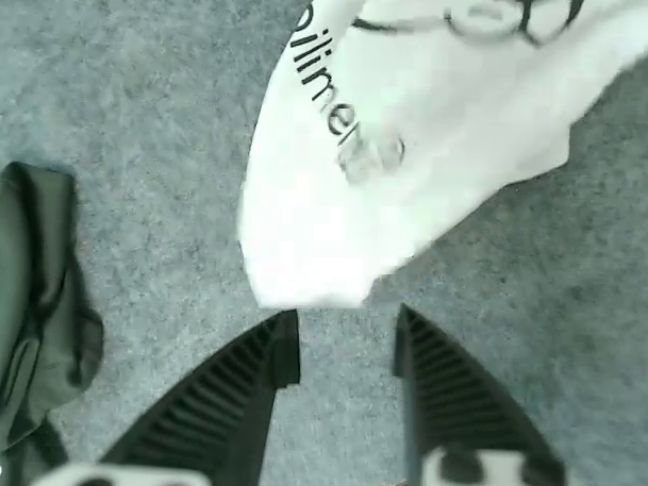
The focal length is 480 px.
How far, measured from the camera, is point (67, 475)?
73 millimetres

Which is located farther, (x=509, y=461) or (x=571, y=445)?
(x=571, y=445)

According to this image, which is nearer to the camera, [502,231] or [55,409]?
[502,231]

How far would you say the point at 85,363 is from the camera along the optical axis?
9.61 inches

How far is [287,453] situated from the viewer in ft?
0.843

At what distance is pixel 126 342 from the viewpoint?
0.830 ft

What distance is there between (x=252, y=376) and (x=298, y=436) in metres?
0.168

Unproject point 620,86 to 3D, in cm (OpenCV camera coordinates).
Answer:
(12.9, -6.8, 20.9)

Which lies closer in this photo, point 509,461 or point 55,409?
point 509,461

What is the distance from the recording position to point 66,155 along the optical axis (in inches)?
9.07

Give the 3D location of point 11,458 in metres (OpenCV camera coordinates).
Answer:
(-0.159, 0.110, 0.244)

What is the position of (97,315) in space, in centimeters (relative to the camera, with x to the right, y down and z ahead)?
(-11.7, 3.7, 25.0)

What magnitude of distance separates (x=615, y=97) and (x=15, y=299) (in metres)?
0.283

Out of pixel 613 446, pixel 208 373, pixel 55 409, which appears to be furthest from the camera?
pixel 55 409

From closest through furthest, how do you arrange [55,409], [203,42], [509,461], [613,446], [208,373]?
1. [509,461]
2. [208,373]
3. [203,42]
4. [613,446]
5. [55,409]

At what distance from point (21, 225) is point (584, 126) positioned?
256 millimetres

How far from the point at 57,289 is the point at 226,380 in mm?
172

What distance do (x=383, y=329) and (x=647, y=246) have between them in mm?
129

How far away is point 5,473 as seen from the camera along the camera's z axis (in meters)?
0.243

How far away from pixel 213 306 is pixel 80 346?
0.068m

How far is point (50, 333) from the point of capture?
9.15 inches

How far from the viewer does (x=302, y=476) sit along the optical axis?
258 millimetres

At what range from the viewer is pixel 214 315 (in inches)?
9.67
